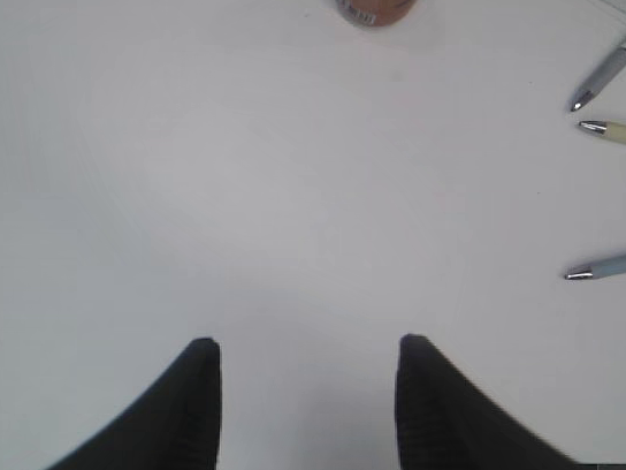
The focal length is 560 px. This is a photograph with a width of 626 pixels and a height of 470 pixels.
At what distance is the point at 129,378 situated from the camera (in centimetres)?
37.5

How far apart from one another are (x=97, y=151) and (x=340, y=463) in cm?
26.5

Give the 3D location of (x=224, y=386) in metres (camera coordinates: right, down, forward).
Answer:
(-0.059, 0.101, 0.379)

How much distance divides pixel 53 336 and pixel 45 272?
0.141 ft

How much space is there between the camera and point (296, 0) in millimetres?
388

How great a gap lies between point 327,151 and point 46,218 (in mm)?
193

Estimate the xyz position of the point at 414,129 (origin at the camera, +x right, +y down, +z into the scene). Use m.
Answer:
(0.070, -0.072, 0.390)

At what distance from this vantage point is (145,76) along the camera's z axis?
0.380 metres

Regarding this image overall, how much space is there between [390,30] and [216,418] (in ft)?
1.106

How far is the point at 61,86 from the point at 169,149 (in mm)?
82

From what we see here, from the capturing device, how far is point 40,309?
0.373 meters

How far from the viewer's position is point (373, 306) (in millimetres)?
386

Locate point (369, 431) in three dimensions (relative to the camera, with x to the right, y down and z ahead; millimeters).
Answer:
(38, 132, 385)

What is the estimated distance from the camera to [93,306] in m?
0.375

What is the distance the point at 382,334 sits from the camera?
0.386 metres

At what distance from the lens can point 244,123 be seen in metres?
0.383

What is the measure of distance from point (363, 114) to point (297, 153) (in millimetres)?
53

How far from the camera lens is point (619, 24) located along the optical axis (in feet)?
1.316
